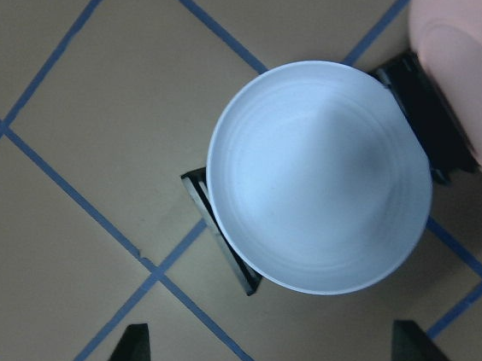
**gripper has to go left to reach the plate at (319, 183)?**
no

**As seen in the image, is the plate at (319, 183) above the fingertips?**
yes

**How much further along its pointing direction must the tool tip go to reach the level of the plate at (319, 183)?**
22.7 centimeters

